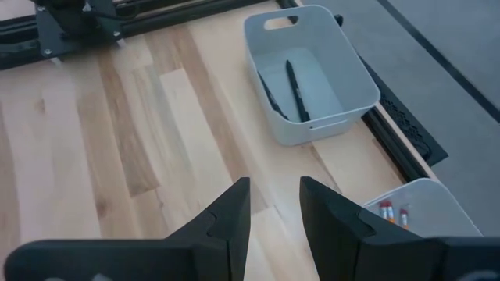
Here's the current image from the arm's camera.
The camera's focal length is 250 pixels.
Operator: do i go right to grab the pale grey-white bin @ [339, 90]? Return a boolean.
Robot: True
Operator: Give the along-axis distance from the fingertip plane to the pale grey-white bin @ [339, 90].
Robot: The pale grey-white bin @ [339, 90]: 0.314 m.
